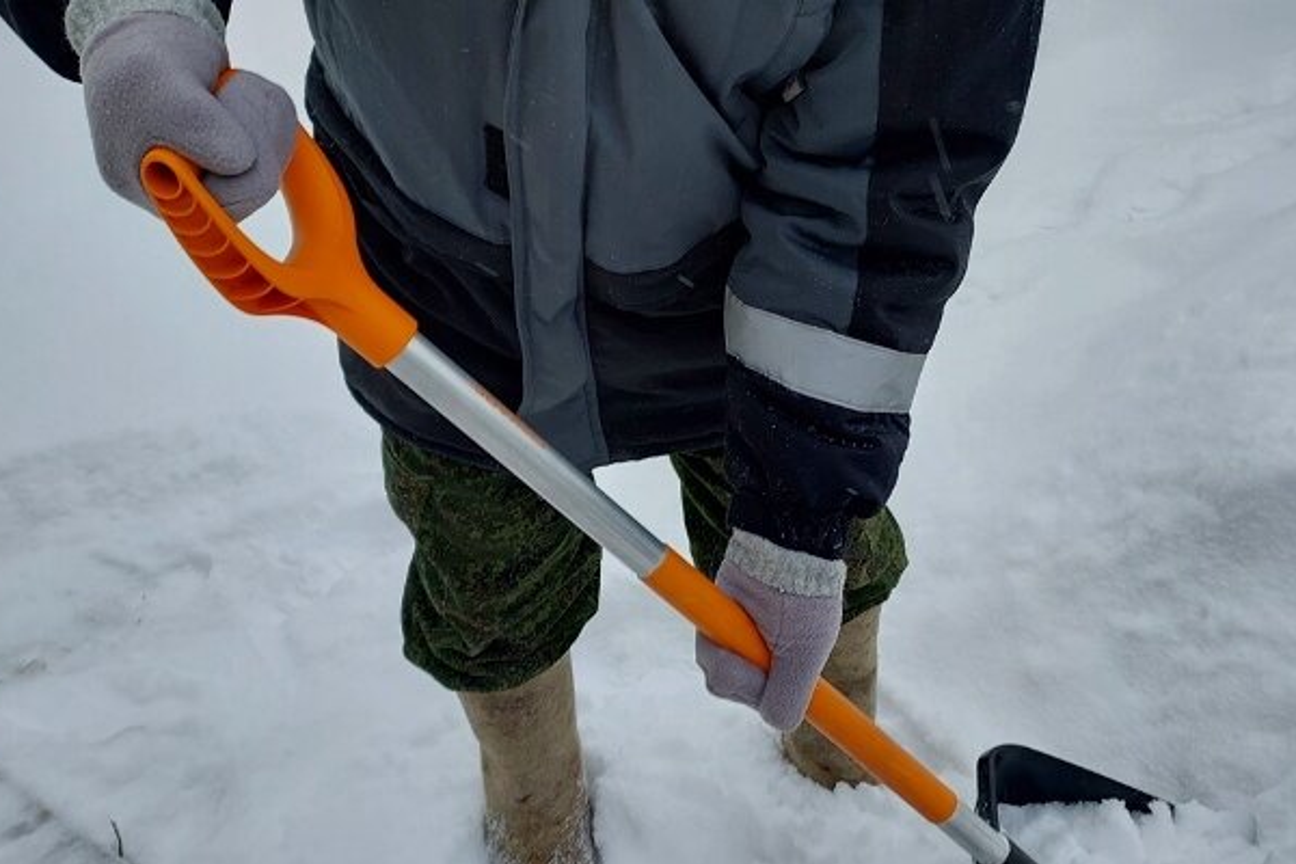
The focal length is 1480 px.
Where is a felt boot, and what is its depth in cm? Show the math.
Location: (852, 685)
Opposite edges: (817, 780), (873, 608)
Apparent span = sqrt((873 - 817)^2 + (780 - 608)^2) = 181 px
Real span ≈ 19.9 cm
Depth = focal length * real span / apparent span = 1480 * 19.9 / 181 = 162.7 cm
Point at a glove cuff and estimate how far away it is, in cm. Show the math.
Location: (785, 567)
Opposite edges: (726, 547), (841, 586)
Apparent span = sqrt((841 - 726)^2 + (586 - 547)^2) = 121 px
Real span ≈ 9.9 cm
Depth = focal length * real span / apparent span = 1480 * 9.9 / 121 = 121.1 cm
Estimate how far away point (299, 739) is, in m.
1.802
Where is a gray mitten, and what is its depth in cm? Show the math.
Location: (180, 106)
Opposite edges: (70, 24), (281, 176)
Apparent span = sqrt((281 - 70)^2 + (176 - 24)^2) = 260 px
Real span ≈ 17.5 cm
Depth = focal length * real span / apparent span = 1480 * 17.5 / 260 = 99.6 cm
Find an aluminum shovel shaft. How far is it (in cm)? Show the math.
Location: (500, 430)
Opposite edges: (150, 152), (1005, 858)
Apparent span = sqrt((1005 - 150)^2 + (858 - 152)^2) = 1109 px
Real span ≈ 83.8 cm
Depth = focal length * real span / apparent span = 1480 * 83.8 / 1109 = 111.8 cm
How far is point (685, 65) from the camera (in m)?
1.036
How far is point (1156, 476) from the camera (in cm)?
185.0
